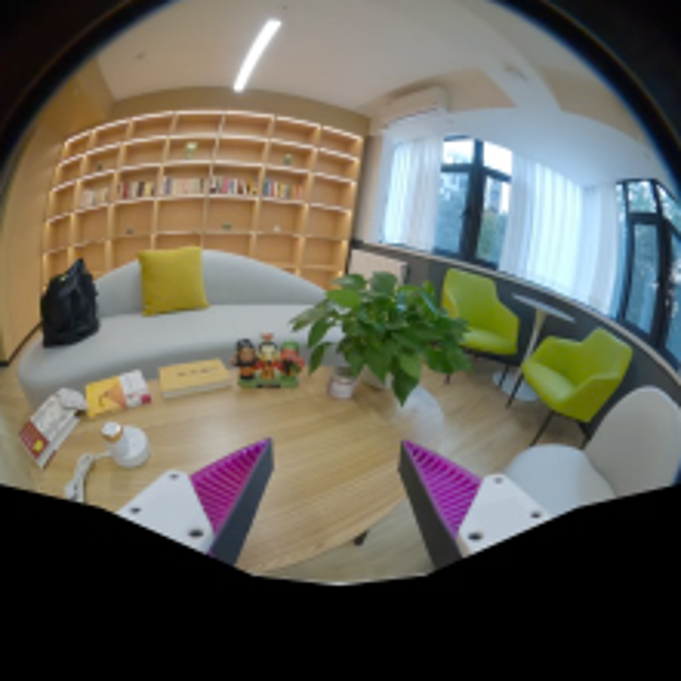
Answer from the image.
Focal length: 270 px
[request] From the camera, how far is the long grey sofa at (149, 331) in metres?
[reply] 1.007 metres.
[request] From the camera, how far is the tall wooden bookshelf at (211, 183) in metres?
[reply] 2.224 metres.
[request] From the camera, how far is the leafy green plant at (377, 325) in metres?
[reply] 0.627 metres.
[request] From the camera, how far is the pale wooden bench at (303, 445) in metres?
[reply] 0.536 metres.
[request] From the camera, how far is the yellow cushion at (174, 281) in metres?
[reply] 1.235 metres.
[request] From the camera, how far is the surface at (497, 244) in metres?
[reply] 2.496 metres.
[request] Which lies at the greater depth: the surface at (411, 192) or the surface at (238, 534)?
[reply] The surface at (411, 192).
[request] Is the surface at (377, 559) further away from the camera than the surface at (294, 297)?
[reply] No.
